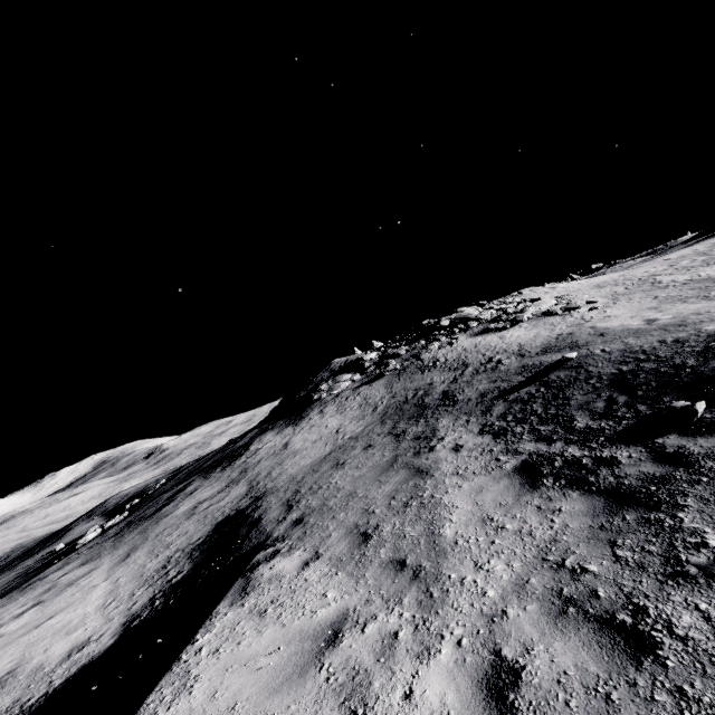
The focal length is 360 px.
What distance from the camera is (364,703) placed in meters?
2.99

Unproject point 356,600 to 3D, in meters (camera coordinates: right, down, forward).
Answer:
(-0.01, 3.13, 4.61)

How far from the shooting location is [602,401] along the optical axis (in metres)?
8.11

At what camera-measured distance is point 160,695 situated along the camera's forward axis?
3.77 m

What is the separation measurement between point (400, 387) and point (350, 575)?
13.1 metres

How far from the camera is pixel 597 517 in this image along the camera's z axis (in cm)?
440

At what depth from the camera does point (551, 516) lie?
4793mm

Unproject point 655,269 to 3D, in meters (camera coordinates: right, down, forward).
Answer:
(20.43, -6.02, 24.53)

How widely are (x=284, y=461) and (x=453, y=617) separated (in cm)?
1152

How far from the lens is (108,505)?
6350 cm

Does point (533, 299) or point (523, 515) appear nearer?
point (523, 515)

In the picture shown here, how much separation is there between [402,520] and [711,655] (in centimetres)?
424

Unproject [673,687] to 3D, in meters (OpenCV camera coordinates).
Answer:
(2.05, 2.14, 2.32)

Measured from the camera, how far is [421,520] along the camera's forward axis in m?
5.95

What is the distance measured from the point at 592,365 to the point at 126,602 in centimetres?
1367

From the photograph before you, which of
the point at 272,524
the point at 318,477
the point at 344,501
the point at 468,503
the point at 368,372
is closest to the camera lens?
the point at 468,503

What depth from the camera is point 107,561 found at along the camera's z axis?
1134 centimetres

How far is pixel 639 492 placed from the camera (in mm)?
4562

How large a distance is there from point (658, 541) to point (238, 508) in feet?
36.6

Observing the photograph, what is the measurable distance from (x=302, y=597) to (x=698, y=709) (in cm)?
427

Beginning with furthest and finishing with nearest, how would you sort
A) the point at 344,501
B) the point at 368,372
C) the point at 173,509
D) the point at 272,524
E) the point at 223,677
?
the point at 368,372, the point at 173,509, the point at 272,524, the point at 344,501, the point at 223,677

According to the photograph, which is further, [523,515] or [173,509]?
[173,509]

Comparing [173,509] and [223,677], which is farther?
[173,509]
